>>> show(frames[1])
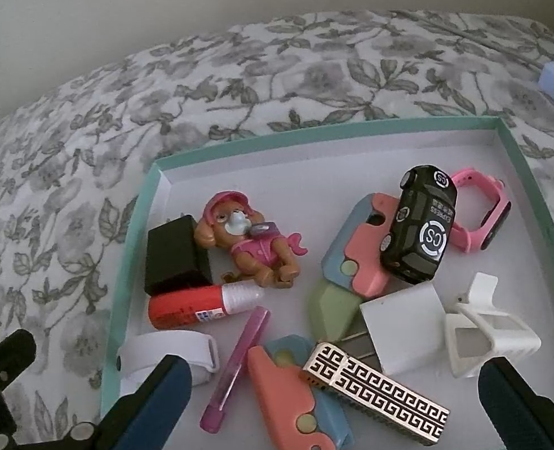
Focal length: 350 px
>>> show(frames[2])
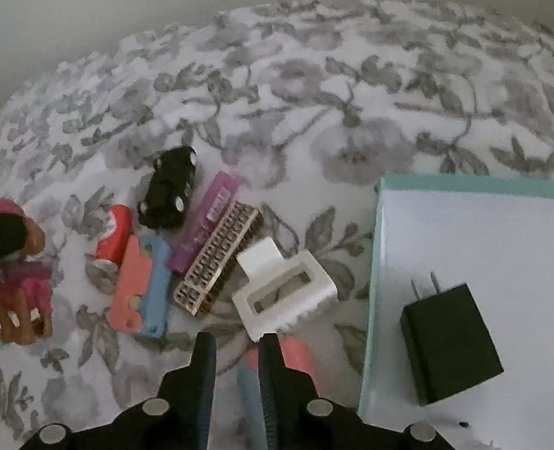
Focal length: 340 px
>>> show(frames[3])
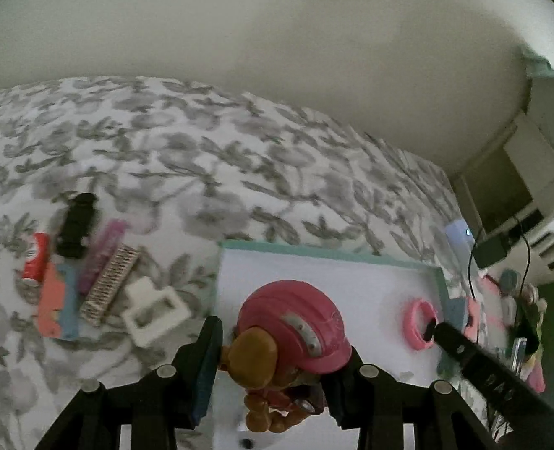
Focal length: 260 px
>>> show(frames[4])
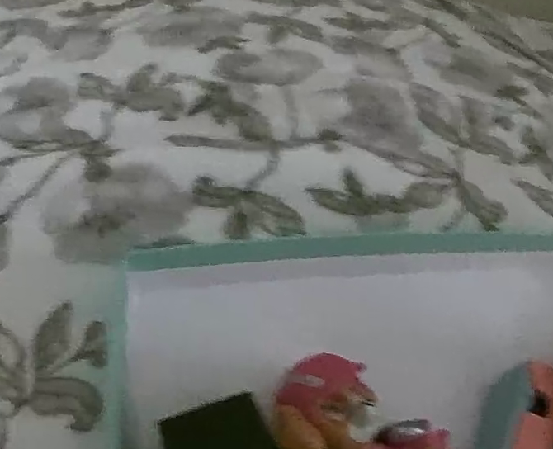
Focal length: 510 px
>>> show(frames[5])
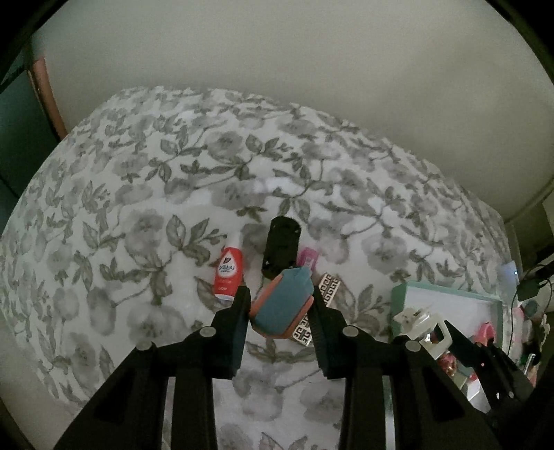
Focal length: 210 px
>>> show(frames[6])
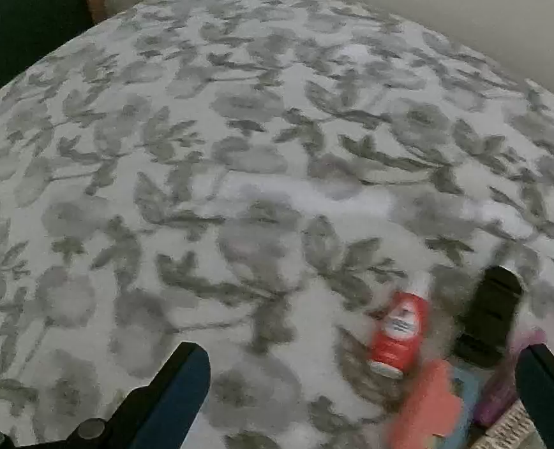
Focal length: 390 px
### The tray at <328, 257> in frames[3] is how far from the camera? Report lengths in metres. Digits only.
0.259

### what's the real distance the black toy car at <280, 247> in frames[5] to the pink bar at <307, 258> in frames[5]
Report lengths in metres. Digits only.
0.035

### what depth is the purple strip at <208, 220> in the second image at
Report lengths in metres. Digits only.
0.225

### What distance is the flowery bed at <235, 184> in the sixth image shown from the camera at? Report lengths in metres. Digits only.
0.311

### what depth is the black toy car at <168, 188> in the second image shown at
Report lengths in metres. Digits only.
0.233

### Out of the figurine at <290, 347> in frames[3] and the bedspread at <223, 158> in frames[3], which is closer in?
figurine

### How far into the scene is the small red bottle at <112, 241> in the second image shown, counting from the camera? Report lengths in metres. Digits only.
0.232

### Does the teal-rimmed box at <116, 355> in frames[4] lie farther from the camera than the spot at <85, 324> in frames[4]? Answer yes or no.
no

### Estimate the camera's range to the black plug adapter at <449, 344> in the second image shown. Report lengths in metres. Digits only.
0.136

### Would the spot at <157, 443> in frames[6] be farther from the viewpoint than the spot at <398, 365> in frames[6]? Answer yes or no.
no

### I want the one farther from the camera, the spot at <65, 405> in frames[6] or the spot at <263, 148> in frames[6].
spot at <263, 148> in frames[6]

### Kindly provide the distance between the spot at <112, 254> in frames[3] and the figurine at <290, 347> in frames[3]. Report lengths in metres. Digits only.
0.199

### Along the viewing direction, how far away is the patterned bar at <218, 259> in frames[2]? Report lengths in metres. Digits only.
0.207

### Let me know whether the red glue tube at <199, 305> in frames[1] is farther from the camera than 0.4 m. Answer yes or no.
no

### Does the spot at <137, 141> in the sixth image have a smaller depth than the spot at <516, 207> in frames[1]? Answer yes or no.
no

